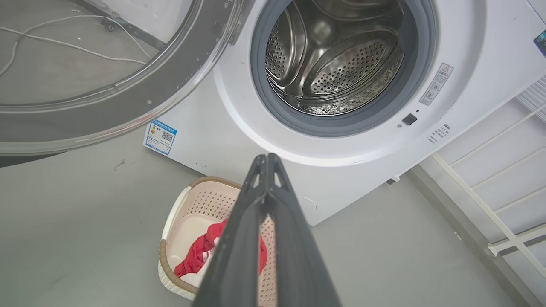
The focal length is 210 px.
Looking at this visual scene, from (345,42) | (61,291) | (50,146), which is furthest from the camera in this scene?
(345,42)

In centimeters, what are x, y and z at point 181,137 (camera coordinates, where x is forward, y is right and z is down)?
(55.2, -23.7, -2.7)

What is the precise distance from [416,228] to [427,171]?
837mm

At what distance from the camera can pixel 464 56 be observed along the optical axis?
35.8cm

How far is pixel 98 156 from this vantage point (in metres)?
0.537

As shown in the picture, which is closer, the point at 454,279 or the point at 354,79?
the point at 354,79

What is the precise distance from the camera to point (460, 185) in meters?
1.561

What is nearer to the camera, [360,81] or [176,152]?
[176,152]

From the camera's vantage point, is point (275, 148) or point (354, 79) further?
point (354, 79)

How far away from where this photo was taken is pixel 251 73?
443mm

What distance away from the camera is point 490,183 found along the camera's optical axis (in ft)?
4.675

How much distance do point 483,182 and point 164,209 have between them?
203.3cm

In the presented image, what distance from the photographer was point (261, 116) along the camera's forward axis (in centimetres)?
49.9

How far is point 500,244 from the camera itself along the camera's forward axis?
52.55 inches

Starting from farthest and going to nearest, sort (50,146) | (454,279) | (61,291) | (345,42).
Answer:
(454,279)
(345,42)
(61,291)
(50,146)

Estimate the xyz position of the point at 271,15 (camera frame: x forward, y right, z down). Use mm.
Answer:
(374, 1, -240)

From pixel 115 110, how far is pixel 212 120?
25.4 cm

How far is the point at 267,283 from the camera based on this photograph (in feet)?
1.578

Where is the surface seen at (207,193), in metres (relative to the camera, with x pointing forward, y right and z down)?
(0.521, -0.158, 0.115)

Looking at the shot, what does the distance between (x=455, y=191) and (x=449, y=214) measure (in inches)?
9.54

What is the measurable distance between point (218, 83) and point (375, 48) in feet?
1.936

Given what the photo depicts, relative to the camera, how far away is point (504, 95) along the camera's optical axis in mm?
377

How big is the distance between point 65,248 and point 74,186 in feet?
0.468
